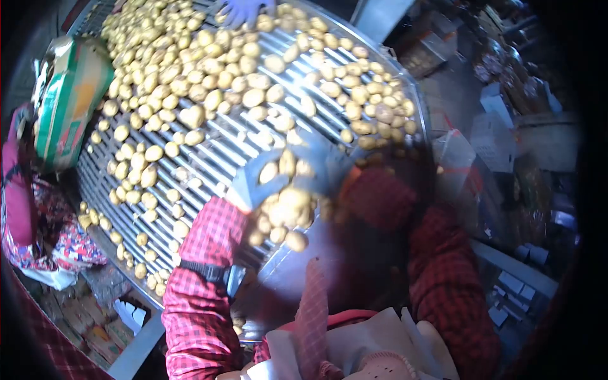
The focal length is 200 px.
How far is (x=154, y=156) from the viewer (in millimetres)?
394

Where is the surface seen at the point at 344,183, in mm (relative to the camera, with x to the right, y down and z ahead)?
(95, -8, 349)

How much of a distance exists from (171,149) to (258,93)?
25.0cm

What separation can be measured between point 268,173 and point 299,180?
6.2 cm

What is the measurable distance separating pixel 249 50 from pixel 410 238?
0.532 m

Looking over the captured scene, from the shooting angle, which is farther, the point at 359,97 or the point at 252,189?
the point at 359,97

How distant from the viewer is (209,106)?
385mm

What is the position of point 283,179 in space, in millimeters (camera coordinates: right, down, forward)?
(-17, -15, 353)

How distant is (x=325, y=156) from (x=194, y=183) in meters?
0.321

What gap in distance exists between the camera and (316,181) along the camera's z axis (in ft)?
1.210

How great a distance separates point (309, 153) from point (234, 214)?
0.183m

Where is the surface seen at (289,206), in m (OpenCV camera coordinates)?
(-0.008, 0.036, 0.388)

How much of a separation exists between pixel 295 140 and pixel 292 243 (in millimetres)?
229

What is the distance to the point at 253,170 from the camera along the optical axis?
0.359 metres

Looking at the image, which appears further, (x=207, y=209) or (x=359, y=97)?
(x=359, y=97)

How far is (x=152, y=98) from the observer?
346 mm

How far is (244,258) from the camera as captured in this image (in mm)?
469

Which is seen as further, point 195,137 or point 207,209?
point 195,137

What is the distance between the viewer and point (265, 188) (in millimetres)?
347

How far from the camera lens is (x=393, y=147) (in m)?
0.469

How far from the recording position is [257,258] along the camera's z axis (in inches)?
18.61
